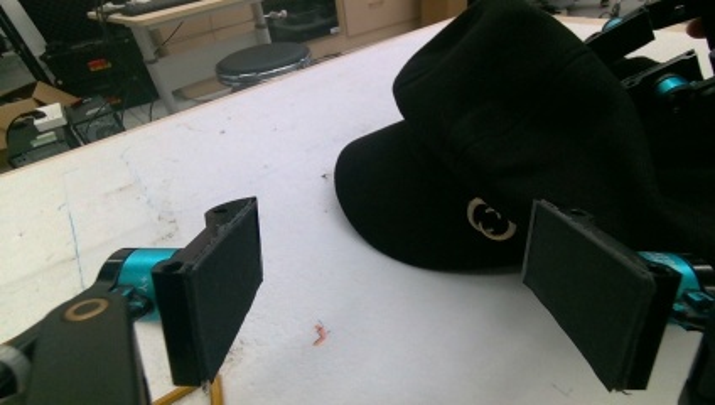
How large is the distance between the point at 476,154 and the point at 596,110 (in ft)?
0.17

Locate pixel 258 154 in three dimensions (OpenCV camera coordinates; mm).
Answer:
(-90, -44, 333)

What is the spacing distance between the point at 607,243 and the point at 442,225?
0.13m

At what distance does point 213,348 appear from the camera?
0.07 meters

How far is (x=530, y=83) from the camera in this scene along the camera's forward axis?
0.17 meters

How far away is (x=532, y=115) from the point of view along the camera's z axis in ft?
0.55

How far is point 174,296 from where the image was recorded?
0.07 m

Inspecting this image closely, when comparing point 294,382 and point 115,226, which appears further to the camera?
point 115,226

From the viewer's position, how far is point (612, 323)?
0.07 meters

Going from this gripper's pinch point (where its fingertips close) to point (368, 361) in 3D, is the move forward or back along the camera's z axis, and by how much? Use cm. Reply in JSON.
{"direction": "forward", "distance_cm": 5.0}

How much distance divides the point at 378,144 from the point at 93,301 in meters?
0.20

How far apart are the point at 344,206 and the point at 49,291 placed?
19.1cm

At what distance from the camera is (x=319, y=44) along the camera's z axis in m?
2.37

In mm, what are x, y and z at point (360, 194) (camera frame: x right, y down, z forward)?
(1, -5, 239)

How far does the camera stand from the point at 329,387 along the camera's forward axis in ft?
0.52

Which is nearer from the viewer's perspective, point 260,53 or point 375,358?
point 375,358

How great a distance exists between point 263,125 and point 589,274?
1.157ft

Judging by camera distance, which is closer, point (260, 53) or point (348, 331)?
point (348, 331)

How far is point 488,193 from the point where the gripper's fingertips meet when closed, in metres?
0.08

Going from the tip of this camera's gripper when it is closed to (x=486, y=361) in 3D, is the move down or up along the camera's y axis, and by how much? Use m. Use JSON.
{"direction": "down", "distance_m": 0.061}

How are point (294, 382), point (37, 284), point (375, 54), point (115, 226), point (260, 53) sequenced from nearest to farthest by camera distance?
point (294, 382), point (37, 284), point (115, 226), point (375, 54), point (260, 53)

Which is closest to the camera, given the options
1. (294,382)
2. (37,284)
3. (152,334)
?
(294,382)

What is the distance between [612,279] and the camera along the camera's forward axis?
2.82 inches

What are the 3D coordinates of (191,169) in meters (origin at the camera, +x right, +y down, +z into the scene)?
(-0.149, -0.030, 0.326)

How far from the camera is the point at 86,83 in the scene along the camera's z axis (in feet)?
7.62

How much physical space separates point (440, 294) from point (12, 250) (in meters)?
0.30

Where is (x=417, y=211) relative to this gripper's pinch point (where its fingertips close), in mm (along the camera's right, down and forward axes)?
(25, -2, 99)
